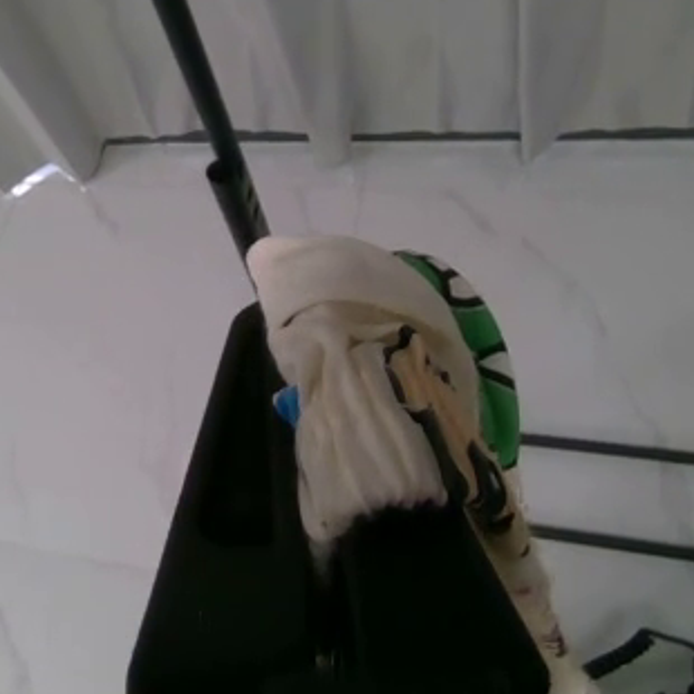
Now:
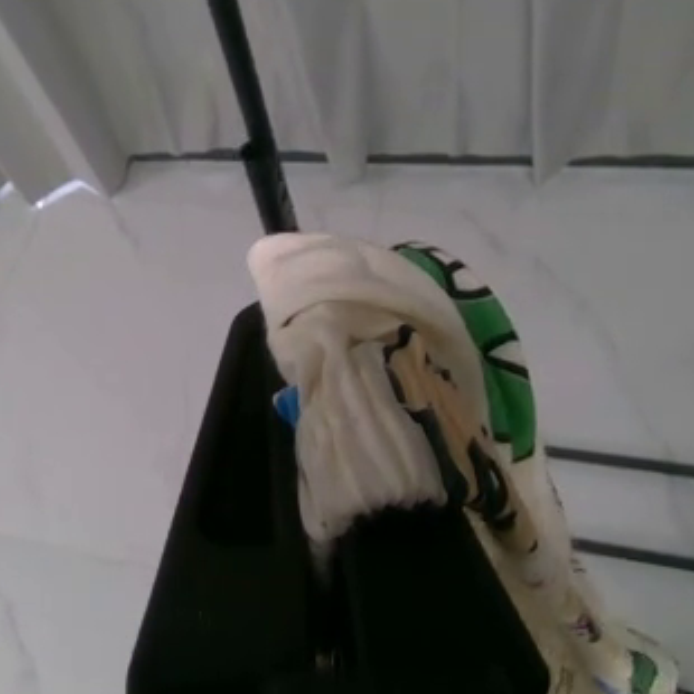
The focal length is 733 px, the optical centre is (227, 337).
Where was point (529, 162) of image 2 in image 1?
[517, 137]
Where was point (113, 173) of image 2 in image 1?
[86, 159]
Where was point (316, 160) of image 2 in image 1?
[298, 139]
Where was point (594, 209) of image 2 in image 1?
[582, 185]
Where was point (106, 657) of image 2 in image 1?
[98, 660]
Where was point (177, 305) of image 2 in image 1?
[159, 296]
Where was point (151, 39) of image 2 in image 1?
[120, 20]
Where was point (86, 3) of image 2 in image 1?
out of view
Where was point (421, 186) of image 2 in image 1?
[406, 166]
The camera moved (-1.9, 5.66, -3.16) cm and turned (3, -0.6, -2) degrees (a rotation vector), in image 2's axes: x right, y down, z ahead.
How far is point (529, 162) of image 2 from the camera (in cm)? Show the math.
Same point in image 1: (517, 137)
Lens distortion: small
With the camera's turn undone = (517, 137) rotated by (-3, 0.6, 2) degrees = (528, 187)
Shift in y = 187 − 162 = 25 px
Pixels from centre = 187 − 337 = -150 px
Depth = (focal length × move down − pixels from centre × move ahead) / shift = (733 × 5.66 − (-150) × (-3.16)) / 25 = (4148.78 − 474) / 25 = 3674.78 / 25 = 147.0 cm
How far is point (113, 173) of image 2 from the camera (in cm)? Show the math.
Same point in image 1: (86, 159)
Lens distortion: small
With the camera's turn undone = (86, 159) rotated by (-3, 0.6, 2) degrees = (101, 195)
Shift in y = 195 − 173 = 22 px
Pixels from centre = 195 − 337 = -142 px
Depth = (focal length × move down − pixels from centre × move ahead) / shift = (733 × 5.66 − (-142) × (-3.16)) / 22 = (4148.78 − 448.72) / 22 = 3700.06 / 22 = 168.2 cm
